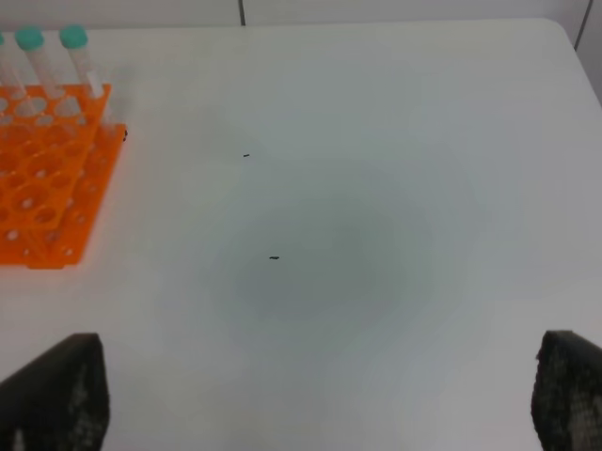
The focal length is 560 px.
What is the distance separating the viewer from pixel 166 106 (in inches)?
23.61

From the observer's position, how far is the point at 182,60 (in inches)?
25.70

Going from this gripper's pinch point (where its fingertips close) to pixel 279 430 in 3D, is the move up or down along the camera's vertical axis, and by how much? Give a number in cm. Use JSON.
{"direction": "down", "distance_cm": 10.0}

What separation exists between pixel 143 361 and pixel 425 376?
19.8cm

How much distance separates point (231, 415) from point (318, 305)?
10.2cm

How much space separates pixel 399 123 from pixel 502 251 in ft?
0.572

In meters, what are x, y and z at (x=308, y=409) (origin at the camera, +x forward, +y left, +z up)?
(0.377, -0.006, -0.119)

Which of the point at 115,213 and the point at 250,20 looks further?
the point at 250,20

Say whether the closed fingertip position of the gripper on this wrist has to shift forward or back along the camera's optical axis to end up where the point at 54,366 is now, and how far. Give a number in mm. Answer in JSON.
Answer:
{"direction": "back", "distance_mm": 21}

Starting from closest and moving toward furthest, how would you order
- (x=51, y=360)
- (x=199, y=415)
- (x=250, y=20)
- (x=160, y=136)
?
(x=51, y=360)
(x=199, y=415)
(x=160, y=136)
(x=250, y=20)

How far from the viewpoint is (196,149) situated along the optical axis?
55.3cm

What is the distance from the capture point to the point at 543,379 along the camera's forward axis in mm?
118

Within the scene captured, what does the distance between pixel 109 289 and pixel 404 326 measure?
0.231m

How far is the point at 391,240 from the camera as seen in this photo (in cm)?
46.5

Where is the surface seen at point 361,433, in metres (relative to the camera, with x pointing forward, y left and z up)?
(0.365, -0.040, -0.131)

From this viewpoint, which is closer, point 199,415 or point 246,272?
point 199,415

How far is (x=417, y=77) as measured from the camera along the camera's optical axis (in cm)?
60.7

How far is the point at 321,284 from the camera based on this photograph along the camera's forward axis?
44.1 centimetres

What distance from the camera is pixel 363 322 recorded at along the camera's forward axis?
1.368 ft

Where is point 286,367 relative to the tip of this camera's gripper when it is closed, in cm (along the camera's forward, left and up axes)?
(27.8, 1.3, -6.6)

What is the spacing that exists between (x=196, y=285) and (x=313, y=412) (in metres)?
0.139

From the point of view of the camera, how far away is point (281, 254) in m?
0.463

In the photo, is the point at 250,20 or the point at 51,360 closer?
the point at 51,360

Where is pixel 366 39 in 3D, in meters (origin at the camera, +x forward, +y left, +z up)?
(0.659, -0.078, 0.219)

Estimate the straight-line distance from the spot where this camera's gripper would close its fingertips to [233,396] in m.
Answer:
0.283

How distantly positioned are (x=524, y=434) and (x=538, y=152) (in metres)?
0.268

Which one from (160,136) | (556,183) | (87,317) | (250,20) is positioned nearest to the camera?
(87,317)
